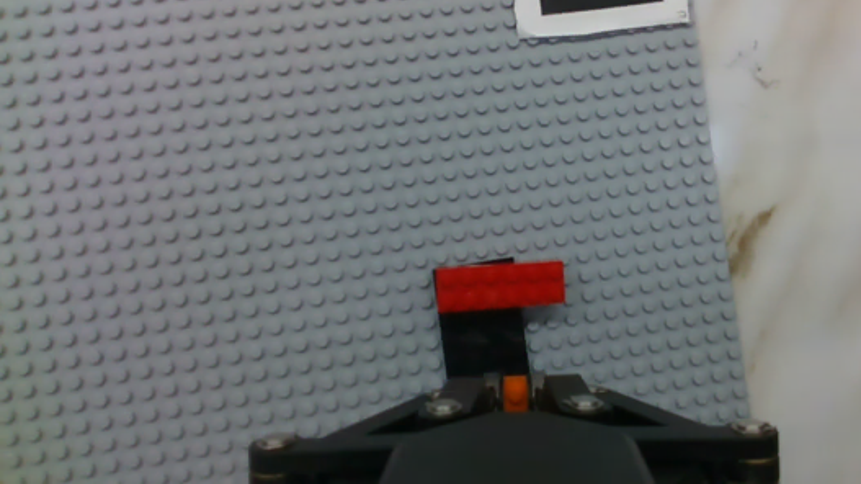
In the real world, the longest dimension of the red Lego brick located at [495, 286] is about 48 mm.
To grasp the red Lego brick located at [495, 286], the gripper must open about 16 mm.
